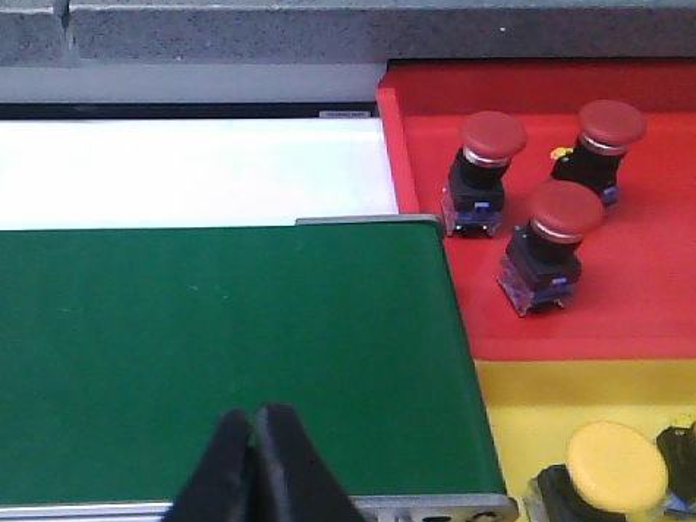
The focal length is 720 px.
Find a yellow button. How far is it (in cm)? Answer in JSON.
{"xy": [616, 468], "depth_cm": 28.5}
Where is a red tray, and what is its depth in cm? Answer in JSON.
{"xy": [648, 299], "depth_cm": 42.9}
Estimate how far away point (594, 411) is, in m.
0.384
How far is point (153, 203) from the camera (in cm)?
49.1
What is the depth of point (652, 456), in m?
0.288
